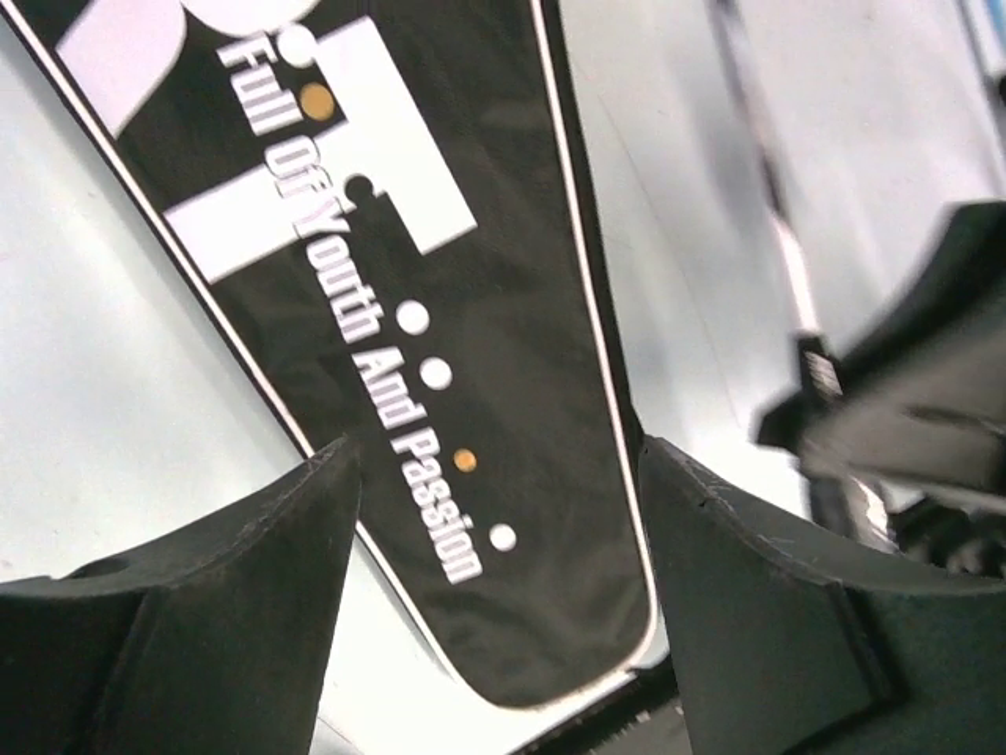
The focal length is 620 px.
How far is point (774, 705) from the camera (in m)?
0.08
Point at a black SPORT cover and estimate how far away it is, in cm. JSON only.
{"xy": [362, 180], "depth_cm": 23.1}
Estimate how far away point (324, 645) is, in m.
0.12
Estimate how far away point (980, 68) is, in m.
0.36
